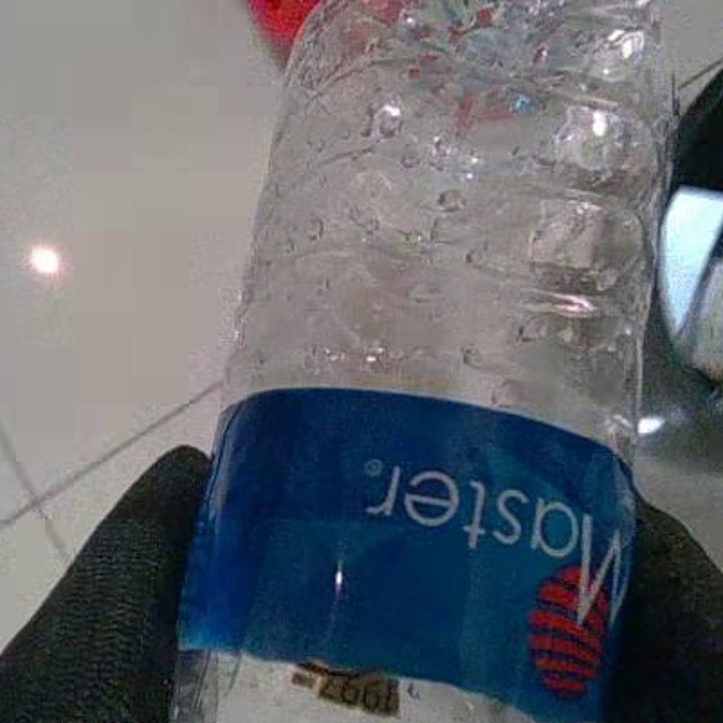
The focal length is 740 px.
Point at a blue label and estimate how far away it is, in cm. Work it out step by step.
Position in the image: (431, 467)
Edges: (203, 503), (625, 587)
Span in pixels = √((625 - 203)² + (587 - 503)²) = 430 px
True span ≈ 4.3 cm
Depth = focal length · true span / span in pixels = 740 · 4.3 / 430 = 7.4 cm
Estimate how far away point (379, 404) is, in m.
0.07
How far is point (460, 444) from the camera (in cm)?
6.9
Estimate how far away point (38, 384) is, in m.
0.68
